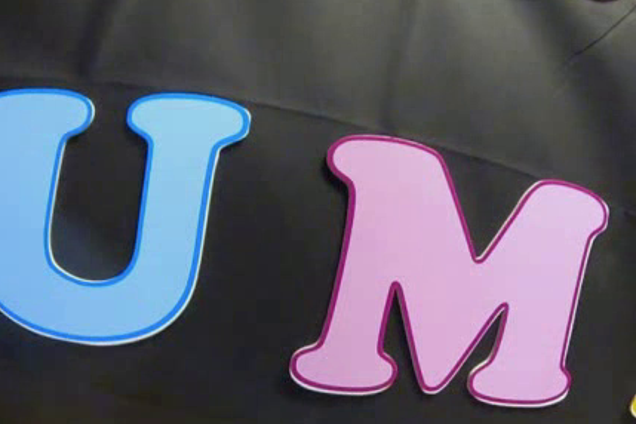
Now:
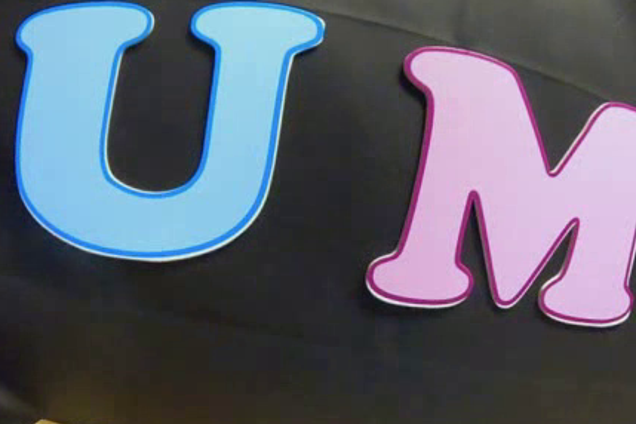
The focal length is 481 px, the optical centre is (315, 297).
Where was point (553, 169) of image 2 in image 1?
[480, 256]
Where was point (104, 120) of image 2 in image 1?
[48, 208]
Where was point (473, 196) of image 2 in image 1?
[395, 287]
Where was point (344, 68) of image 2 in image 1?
[271, 159]
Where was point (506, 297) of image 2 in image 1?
[432, 383]
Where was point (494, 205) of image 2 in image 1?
[417, 295]
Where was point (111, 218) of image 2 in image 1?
[55, 303]
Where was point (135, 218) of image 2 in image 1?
[76, 304]
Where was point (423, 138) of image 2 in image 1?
[344, 231]
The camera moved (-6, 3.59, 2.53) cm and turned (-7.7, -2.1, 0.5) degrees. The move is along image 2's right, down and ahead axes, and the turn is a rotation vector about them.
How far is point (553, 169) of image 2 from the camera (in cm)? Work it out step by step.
In image 1: (480, 256)
Lens distortion: too large to triangulate
Depth by eye: about 45.5 cm
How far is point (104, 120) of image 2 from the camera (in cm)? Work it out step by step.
In image 1: (48, 208)
Lens distortion: too large to triangulate
Depth by eye: about 42.8 cm
